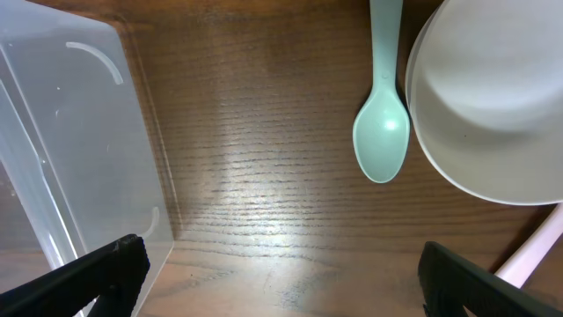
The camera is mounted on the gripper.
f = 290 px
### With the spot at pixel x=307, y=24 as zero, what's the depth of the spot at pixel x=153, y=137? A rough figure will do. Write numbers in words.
Three centimetres.

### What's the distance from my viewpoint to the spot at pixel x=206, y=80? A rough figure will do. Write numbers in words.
Eighteen centimetres.

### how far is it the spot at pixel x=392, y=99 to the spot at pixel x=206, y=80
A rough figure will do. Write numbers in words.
Eleven centimetres.

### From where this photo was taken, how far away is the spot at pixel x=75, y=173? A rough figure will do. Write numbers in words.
Twenty-one centimetres.

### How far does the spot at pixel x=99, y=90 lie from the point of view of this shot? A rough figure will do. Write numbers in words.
Nineteen centimetres.

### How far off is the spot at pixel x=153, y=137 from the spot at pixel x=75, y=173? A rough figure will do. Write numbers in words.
Seven centimetres.

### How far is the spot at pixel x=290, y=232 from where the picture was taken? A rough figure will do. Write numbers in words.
Twenty-one centimetres.

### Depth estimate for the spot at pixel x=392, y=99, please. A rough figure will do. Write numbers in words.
Sixteen centimetres.

